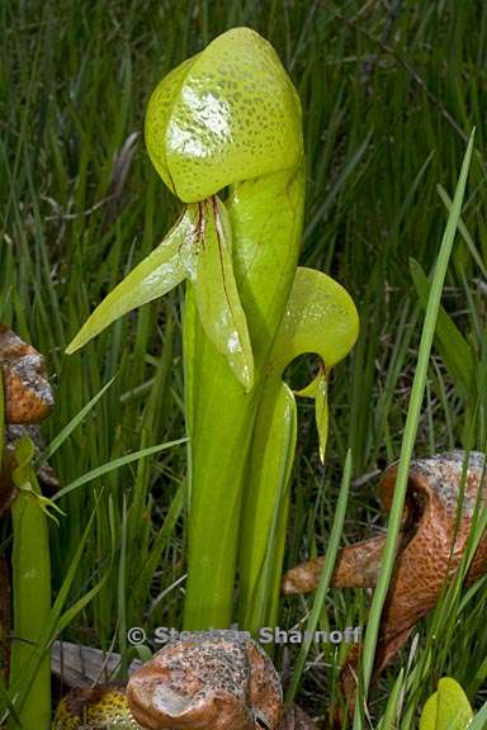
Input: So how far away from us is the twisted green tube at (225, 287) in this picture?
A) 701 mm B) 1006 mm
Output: B) 1006 mm
